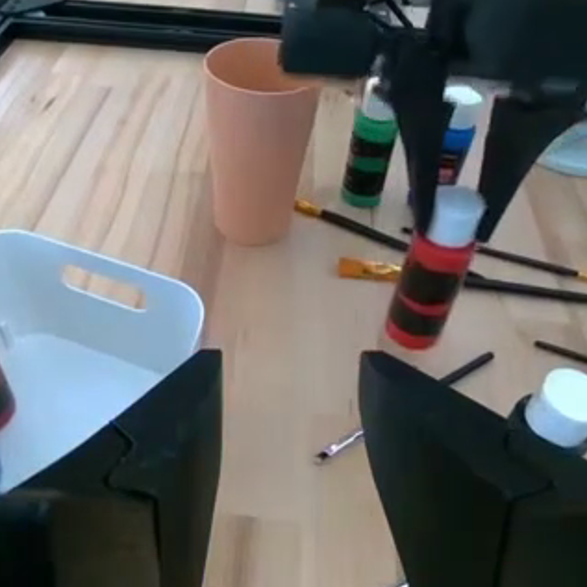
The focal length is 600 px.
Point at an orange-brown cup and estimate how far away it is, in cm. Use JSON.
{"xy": [260, 134], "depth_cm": 37.9}
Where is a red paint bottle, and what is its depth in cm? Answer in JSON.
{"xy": [426, 289], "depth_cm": 32.5}
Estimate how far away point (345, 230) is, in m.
0.468
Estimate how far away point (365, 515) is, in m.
0.310
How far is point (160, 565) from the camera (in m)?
0.062
